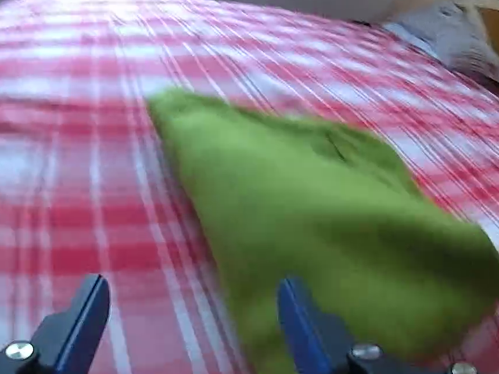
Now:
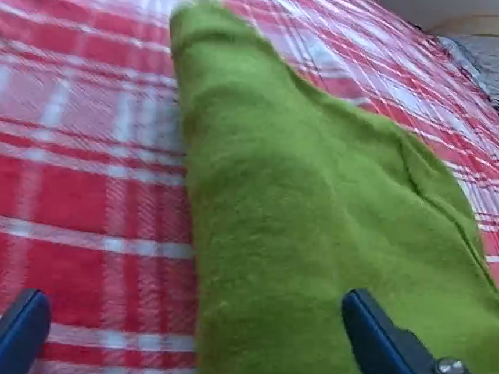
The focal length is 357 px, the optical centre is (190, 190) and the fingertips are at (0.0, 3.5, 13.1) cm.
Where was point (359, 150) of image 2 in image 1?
[298, 147]
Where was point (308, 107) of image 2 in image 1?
[254, 135]
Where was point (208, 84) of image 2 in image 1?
[183, 143]
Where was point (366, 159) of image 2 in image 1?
[303, 151]
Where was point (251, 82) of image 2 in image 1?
[209, 133]
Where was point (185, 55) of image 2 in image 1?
[165, 121]
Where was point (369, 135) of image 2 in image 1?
[302, 136]
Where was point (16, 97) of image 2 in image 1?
[69, 173]
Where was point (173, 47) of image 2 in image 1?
[154, 122]
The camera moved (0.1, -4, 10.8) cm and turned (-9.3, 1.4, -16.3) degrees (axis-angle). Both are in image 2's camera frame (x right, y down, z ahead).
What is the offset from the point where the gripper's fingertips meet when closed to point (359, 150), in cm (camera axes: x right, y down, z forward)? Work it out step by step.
Same point in image 1: (298, 147)
Lens distortion: too large to triangulate
Estimated depth ≈ 21.7 cm
Right of the camera ≈ 11.3 cm
Down from the camera ≈ -2.7 cm
From the fingertips = (right, down, depth) - fingertips = (11.3, -2.7, 21.7) - (0.0, 3.5, 13.1) = (11.3, -6.2, 8.6) cm
Would closing now pinch that exact spot? no
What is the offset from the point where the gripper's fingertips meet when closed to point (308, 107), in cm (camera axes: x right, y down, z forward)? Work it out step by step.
Same point in image 1: (254, 135)
Lens distortion: small
With the camera's turn undone = (254, 135) rotated by (9.3, -1.4, 16.3) degrees = (269, 95)
Parallax in x = 269 - 308 = -39 px
Pixels from centre = 269 - 190 = 79 px
Depth = (focal length * move right - pixels from centre * move ahead) / parallax = (357 * 0.1 - 79 * 10.8) / (-39) = (35.7 - 853.2) / (-39) = -817.5 / (-39) = 21.0 cm
Right of the camera ≈ 7.3 cm
Down from the camera ≈ -5.2 cm
From the fingertips = (right, down, depth) - fingertips = (7.3, -5.2, 21.0) - (0.0, 3.5, 13.1) = (7.3, -8.7, 7.9) cm
Would closing now pinch that exact spot? no
